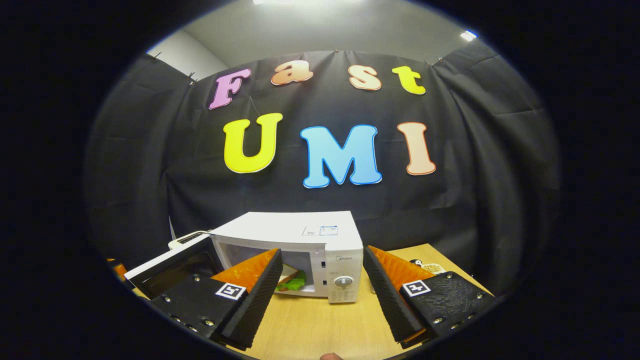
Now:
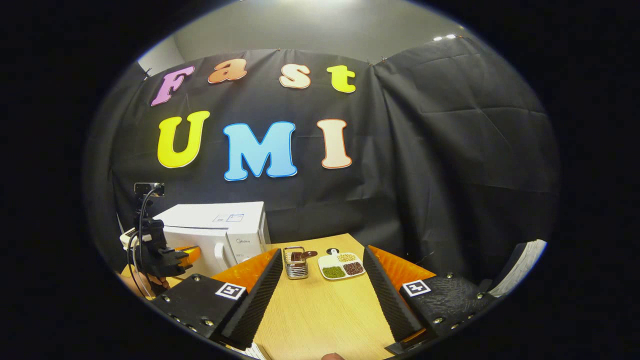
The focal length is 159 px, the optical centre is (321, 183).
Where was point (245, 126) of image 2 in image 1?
[324, 129]
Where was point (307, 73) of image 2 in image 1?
[374, 74]
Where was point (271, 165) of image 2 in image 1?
[355, 172]
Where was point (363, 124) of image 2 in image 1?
[441, 127]
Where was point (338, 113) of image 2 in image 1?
[416, 116]
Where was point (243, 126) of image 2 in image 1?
[321, 130]
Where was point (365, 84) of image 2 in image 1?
[432, 85]
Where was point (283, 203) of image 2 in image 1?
[368, 212]
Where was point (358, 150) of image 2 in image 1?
[440, 155]
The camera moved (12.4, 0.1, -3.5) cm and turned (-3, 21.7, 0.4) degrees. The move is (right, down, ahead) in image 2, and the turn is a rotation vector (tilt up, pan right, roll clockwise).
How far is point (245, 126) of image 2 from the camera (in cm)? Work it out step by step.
Same point in image 1: (324, 129)
Lens distortion: too large to triangulate
Depth: about 66.3 cm
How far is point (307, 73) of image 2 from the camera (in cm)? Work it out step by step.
Same point in image 1: (374, 74)
Lens distortion: too large to triangulate
Depth: about 74.3 cm
